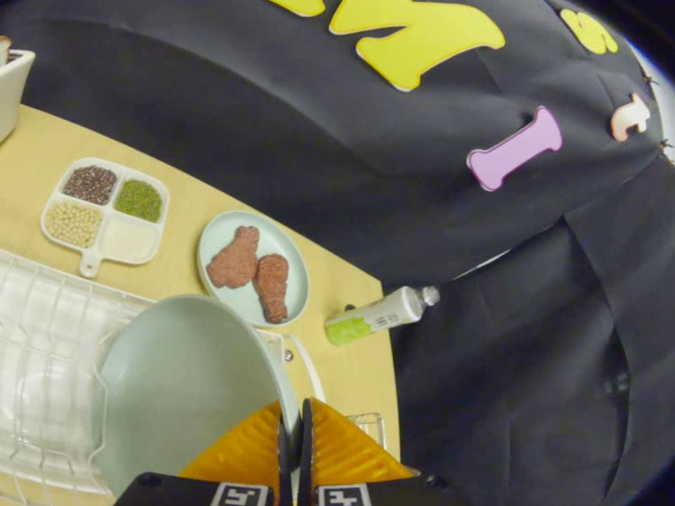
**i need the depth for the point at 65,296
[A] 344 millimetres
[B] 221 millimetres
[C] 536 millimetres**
B

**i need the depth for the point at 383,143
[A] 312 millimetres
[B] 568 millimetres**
B

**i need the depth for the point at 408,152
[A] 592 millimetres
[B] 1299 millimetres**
A

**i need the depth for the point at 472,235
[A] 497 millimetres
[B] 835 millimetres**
B

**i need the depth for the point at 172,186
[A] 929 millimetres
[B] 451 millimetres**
B

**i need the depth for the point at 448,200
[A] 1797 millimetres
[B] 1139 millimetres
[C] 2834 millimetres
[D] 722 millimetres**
D

